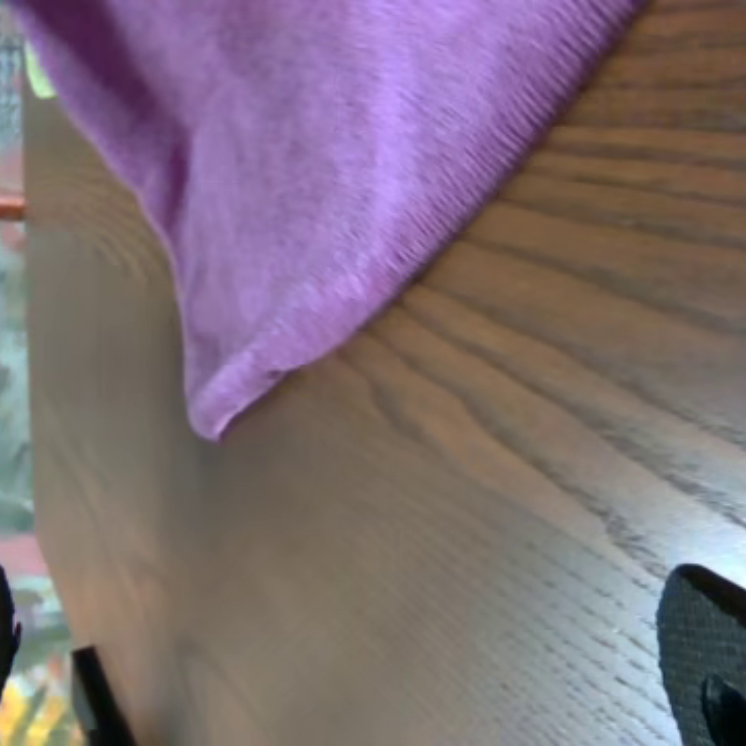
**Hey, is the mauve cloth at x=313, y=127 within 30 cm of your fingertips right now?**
yes

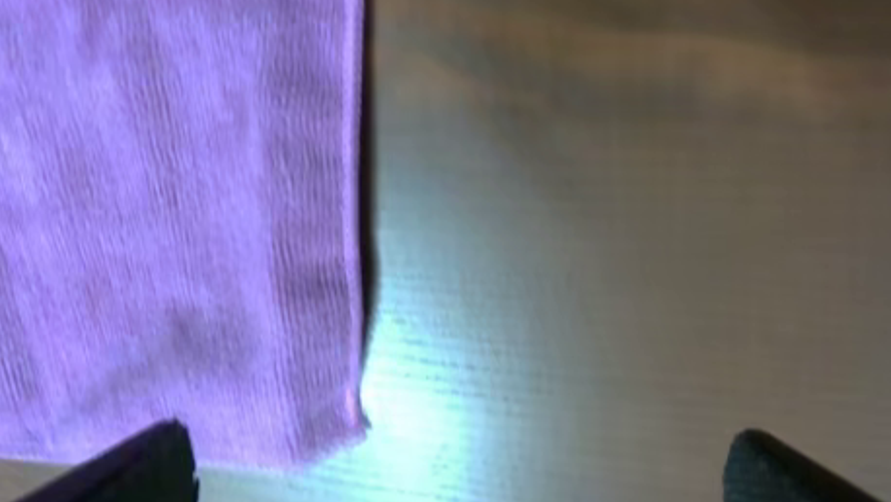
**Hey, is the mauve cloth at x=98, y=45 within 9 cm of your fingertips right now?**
no

